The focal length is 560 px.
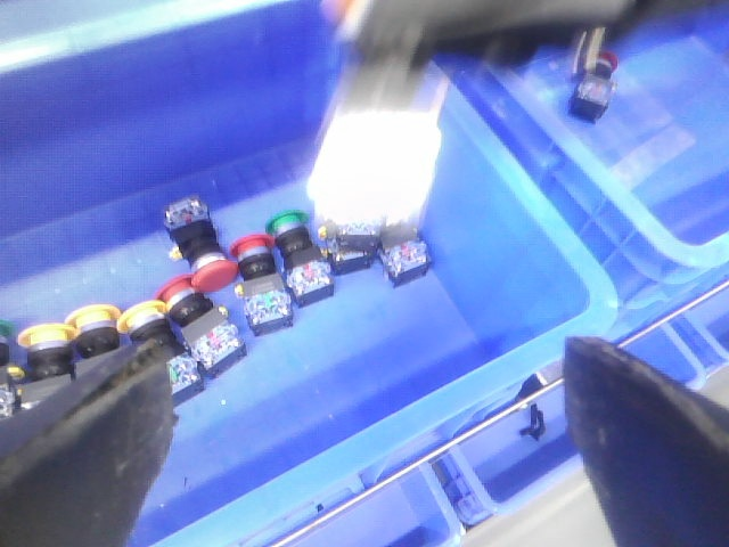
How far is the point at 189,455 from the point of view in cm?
39.9

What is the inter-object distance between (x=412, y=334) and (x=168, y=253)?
0.218m

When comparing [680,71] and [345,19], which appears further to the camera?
[680,71]

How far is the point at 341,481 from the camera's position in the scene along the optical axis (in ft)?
0.831

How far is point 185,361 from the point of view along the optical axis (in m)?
0.406

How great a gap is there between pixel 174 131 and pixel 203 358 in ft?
0.618

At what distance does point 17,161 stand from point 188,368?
0.196 m

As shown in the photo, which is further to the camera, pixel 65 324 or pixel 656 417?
pixel 65 324

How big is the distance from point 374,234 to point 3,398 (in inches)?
10.99

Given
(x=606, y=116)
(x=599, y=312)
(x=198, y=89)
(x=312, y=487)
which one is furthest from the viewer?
(x=606, y=116)

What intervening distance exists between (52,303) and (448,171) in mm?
324

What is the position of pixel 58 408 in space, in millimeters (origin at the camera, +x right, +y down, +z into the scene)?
(-43, 23, 79)

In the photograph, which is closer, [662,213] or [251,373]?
[251,373]

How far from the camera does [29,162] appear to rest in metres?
0.416

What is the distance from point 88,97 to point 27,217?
0.131m

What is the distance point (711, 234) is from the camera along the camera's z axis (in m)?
0.548

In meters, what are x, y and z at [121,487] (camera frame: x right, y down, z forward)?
(-0.040, 0.039, 0.092)

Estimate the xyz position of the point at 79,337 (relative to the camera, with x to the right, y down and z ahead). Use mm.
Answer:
(-207, 65, 406)

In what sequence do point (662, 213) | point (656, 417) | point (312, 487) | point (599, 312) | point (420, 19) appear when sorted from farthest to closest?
point (662, 213), point (599, 312), point (312, 487), point (420, 19), point (656, 417)

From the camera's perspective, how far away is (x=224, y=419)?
413 millimetres

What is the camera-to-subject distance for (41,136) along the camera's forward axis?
1.325ft

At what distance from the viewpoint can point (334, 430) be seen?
0.416m

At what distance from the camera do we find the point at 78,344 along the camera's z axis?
1.331 ft
